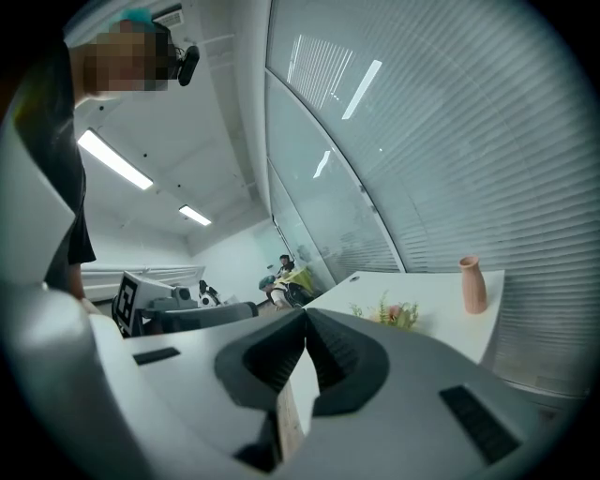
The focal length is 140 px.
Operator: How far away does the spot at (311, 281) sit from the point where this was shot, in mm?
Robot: ~2581mm
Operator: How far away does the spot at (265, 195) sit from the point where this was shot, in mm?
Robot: ~2993mm
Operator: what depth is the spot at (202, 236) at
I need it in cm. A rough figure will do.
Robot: ~373cm
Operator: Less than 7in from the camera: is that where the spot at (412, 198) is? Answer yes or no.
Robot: No
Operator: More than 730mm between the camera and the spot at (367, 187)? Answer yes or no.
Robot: No
